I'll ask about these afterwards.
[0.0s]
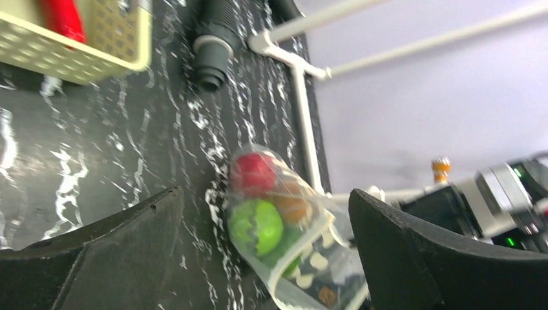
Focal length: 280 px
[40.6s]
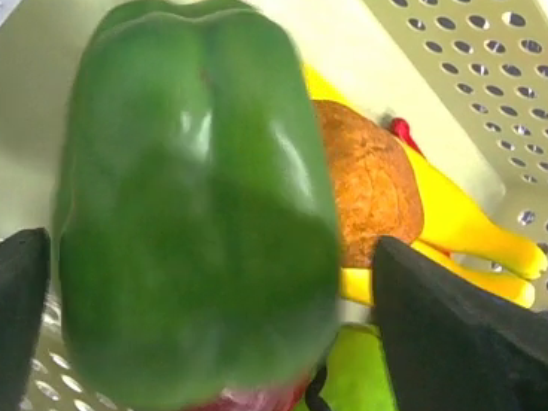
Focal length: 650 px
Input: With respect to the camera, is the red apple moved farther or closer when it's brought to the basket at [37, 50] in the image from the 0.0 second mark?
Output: Closer.
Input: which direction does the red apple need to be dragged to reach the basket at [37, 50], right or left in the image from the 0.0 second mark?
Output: Left.
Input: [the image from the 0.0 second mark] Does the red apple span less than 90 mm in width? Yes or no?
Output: Yes.
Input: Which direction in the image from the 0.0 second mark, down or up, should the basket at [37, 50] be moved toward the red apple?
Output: Down.
